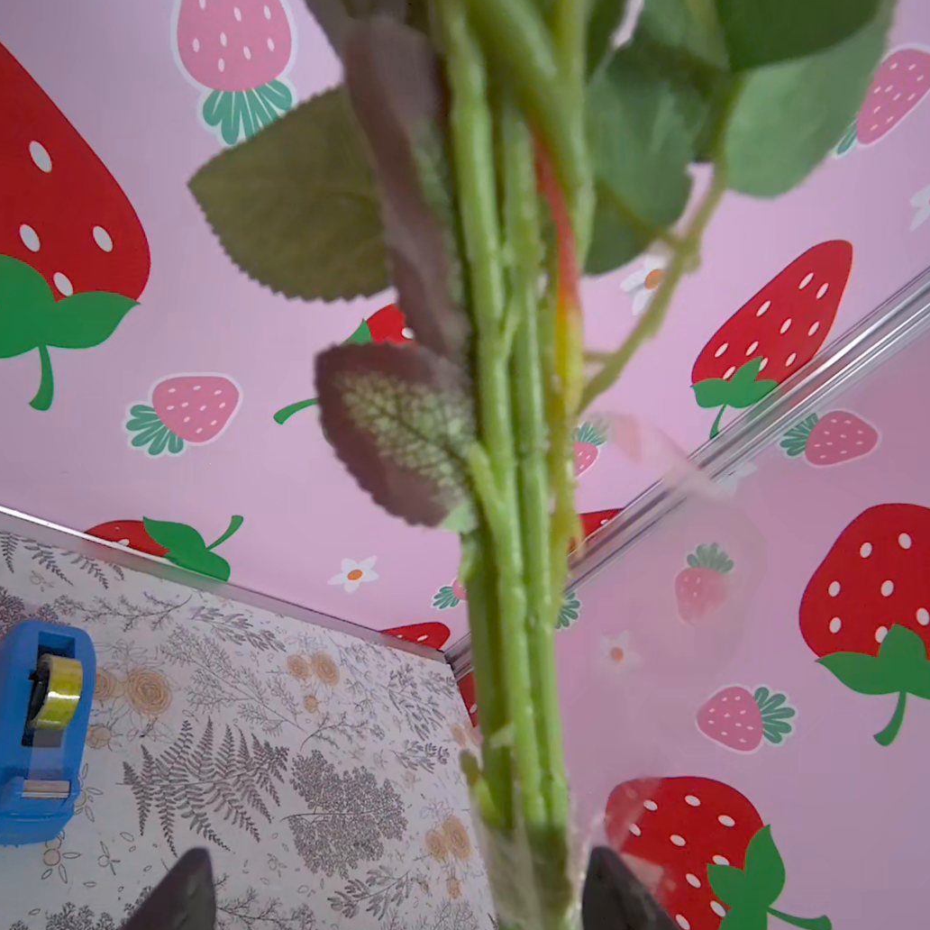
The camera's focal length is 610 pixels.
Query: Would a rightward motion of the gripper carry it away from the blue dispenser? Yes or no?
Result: Yes.
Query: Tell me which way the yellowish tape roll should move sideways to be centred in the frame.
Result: right
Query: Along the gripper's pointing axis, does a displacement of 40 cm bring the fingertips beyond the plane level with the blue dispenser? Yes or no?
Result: Yes.
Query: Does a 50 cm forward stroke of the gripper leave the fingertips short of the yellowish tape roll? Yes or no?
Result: No.
